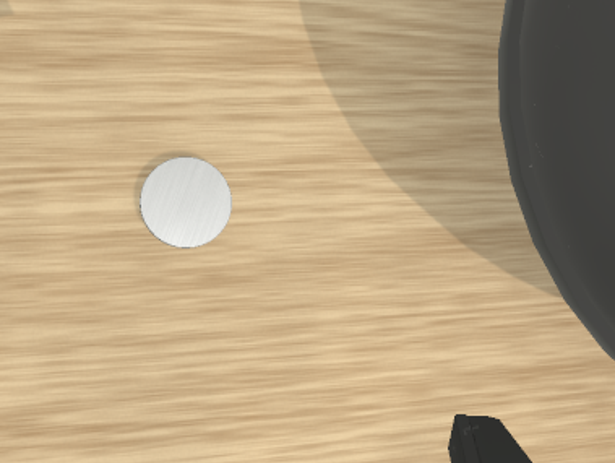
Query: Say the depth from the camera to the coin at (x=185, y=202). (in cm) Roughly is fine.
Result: It's roughly 20 cm from the lens.
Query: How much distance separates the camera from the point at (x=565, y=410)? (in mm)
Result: About 226 mm.
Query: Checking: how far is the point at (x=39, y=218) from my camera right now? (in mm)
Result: The point at (x=39, y=218) sits about 196 mm away.
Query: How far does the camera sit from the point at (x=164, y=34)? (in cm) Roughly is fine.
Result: I'd estimate 21 cm.
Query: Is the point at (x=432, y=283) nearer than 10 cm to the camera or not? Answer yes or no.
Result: no
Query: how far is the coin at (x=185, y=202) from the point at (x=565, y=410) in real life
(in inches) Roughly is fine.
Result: Somewhere around 5 in.
